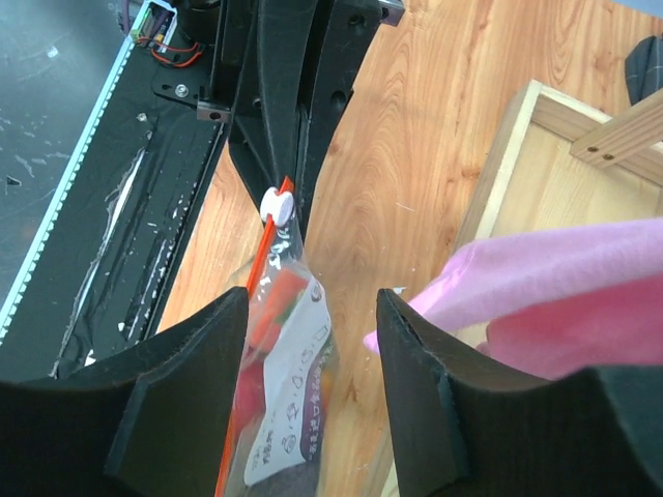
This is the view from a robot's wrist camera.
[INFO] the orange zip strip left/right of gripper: Left.
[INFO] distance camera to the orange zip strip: 18.7 cm.
